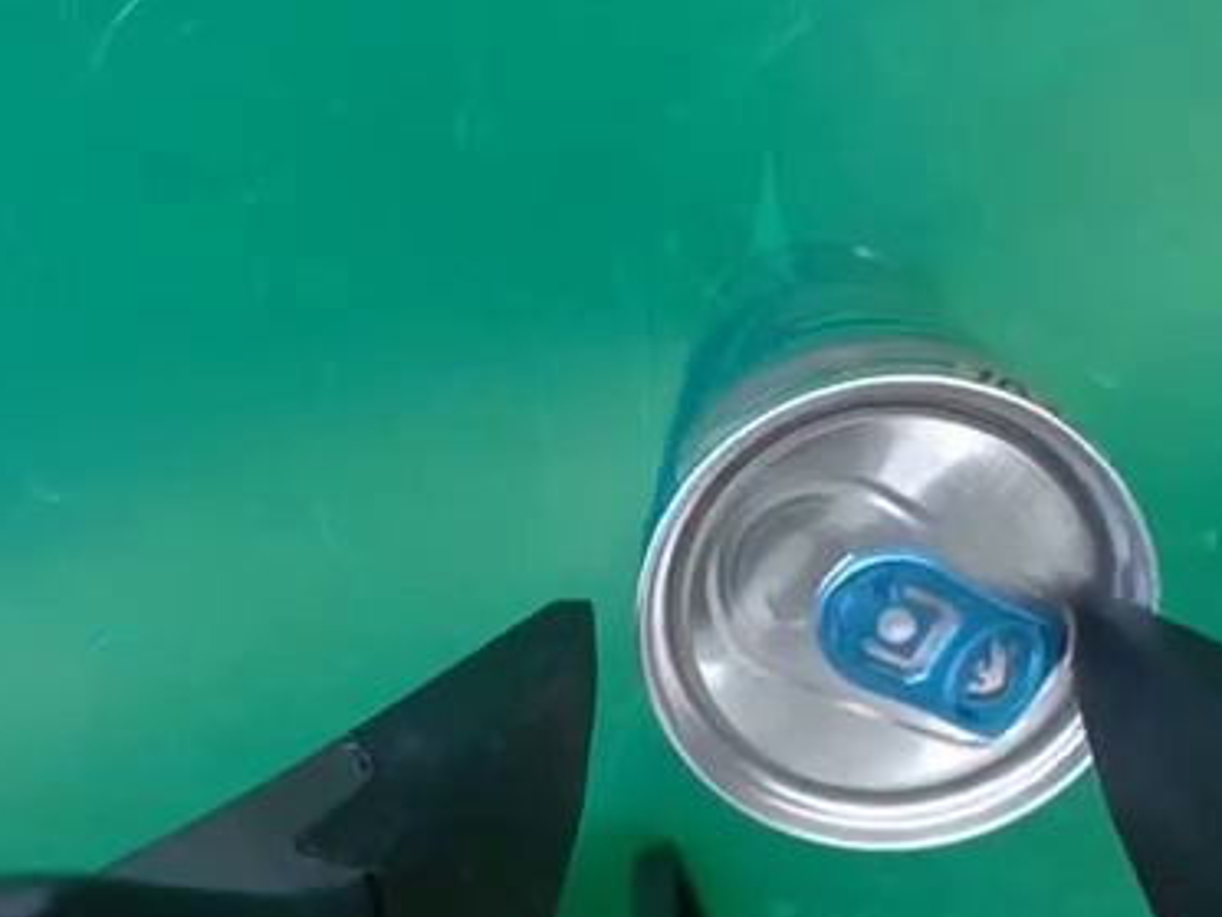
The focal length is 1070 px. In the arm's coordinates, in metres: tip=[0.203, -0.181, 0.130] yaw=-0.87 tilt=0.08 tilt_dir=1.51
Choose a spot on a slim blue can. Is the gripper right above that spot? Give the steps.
Slim blue can: at (891, 652)
Where the gripper would land: (871, 660)
Offset right in the image ≈ 0.002 m
Offset up in the image ≈ 0.001 m
Image right, in the arm's axes = (cos(yaw), sin(yaw)) = (cos(-0.87), sin(-0.87)) = (0.645, -0.764)
Image up, in the arm's axes = (-sin(yaw), cos(yaw)) = (0.764, 0.645)
Move = offset right × image right + offset up × image up = 0.002 × (0.645, -0.764) + 0.001 × (0.764, 0.645) = (0.002, -0.001) m
Goal = tip + move = (0.203, -0.181) + (0.002, -0.001) = (0.205, -0.182) m
Length of the move = √(0.002² + (-0.001)²) = 0.002 m
Lined up (within 0.02 m)? 0.002 < 0.02, so yes
